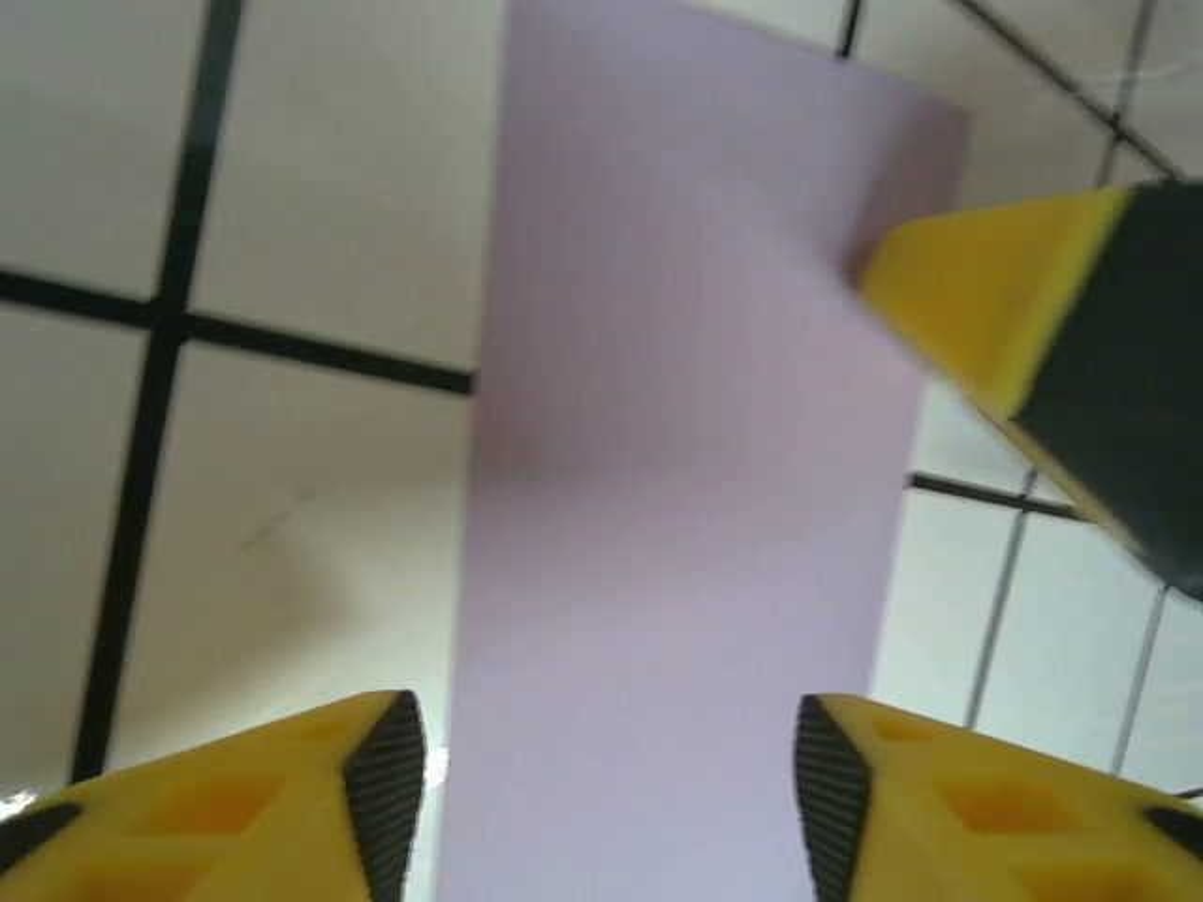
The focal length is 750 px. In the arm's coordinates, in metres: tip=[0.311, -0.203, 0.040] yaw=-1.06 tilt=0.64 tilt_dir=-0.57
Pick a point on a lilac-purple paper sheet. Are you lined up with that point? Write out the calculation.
Lilac-purple paper sheet: pixel (696, 408)
Going straight down, the gripper lands at: (498, 636)
Offset right in the image ≈ 0.040 m
Offset up in the image ≈ 0.035 m
Image right, in the arm's axes = (cos(yaw), sin(yaw)) = (cos(-1.06), sin(-1.06)) = (0.489, -0.872)
Image up, in the arm's axes = (-sin(yaw), cos(yaw)) = (0.872, 0.489)
Move = offset right * image right + offset up * image up = 0.040 * (0.489, -0.872) + 0.035 * (0.872, 0.489) = (0.050, -0.018) m
Target = tip + move = (0.311, -0.203) + (0.050, -0.018) = (0.361, -0.221) m
Length of the move = sqrt(0.050^2 + (-0.018)^2) = 0.053 m
Lined up (within 0.02 m)? 0.053 >= 0.02, so no
